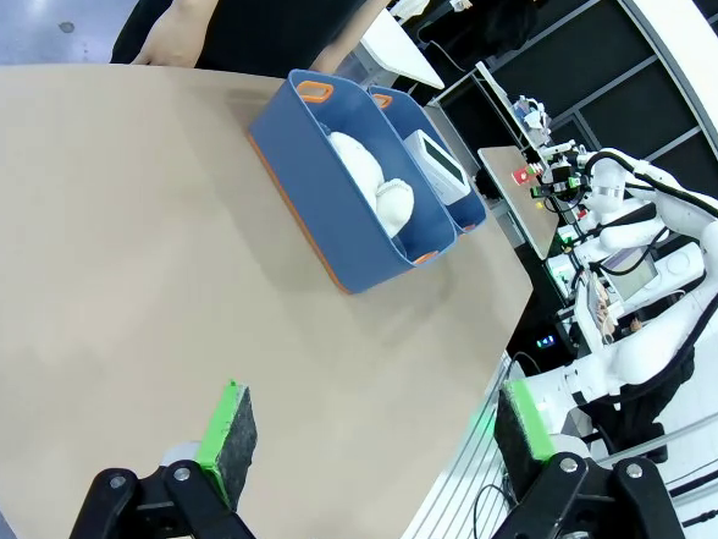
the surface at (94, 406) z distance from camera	25.9 centimetres
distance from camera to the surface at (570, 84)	390.3 centimetres
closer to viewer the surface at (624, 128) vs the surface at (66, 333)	the surface at (66, 333)
